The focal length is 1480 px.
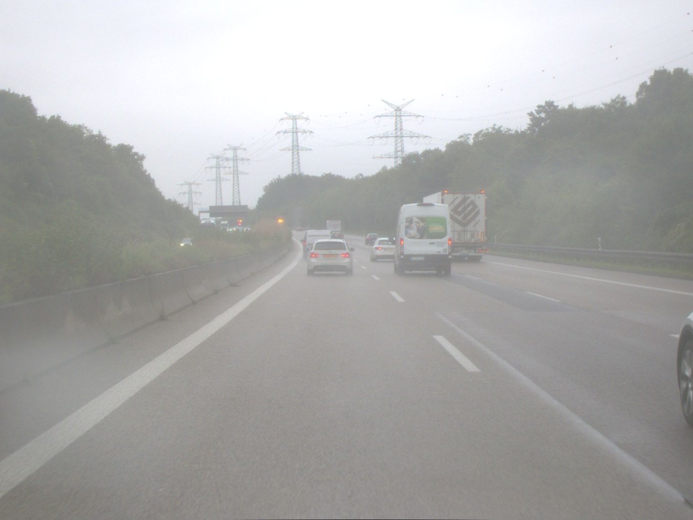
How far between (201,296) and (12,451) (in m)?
22.1

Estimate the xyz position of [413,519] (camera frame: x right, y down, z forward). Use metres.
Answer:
(0.36, 1.39, 8.01)

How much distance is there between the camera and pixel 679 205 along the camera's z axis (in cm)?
7346

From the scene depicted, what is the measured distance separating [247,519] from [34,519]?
3.75ft

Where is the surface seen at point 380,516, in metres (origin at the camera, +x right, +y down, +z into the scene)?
(0.19, 1.41, 8.20)

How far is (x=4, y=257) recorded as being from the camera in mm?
17385

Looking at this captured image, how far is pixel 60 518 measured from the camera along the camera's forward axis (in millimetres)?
8107

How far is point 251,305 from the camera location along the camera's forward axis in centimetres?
3261

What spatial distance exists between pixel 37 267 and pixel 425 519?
1032cm

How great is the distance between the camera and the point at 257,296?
36721mm

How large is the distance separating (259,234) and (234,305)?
102 ft

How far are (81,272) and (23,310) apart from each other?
318 cm

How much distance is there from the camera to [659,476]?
939 cm

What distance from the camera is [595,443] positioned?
10.9 meters

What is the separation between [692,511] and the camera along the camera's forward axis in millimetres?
8219

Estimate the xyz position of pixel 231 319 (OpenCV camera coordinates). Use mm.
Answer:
(-2081, 1076, 26998)

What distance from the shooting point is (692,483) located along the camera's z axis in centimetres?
925
